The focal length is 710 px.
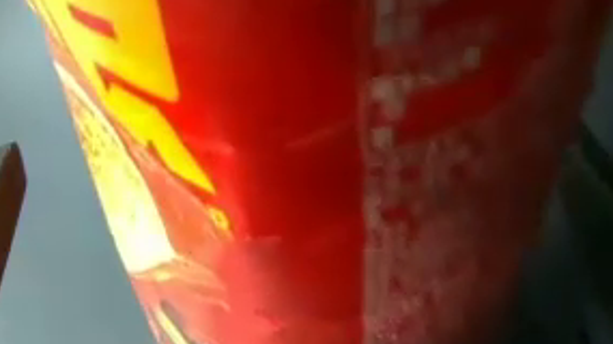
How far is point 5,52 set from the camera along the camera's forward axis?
0.888 ft

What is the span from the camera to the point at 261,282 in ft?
0.248

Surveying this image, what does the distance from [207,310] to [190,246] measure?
0.040ft

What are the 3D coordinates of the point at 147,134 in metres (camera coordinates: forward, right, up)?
(0.064, -0.015, 0.004)

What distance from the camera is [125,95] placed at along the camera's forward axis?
0.202ft

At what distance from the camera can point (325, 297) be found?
0.077m

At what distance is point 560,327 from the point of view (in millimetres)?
177

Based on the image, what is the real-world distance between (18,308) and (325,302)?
0.147 meters

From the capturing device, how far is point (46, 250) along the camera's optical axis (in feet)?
0.683

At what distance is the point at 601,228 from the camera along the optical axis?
0.108m

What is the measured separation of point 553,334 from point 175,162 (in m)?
0.141

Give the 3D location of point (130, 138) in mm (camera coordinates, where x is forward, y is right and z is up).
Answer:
(67, -17, 3)

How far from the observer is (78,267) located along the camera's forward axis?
0.668ft

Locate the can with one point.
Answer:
(317, 127)
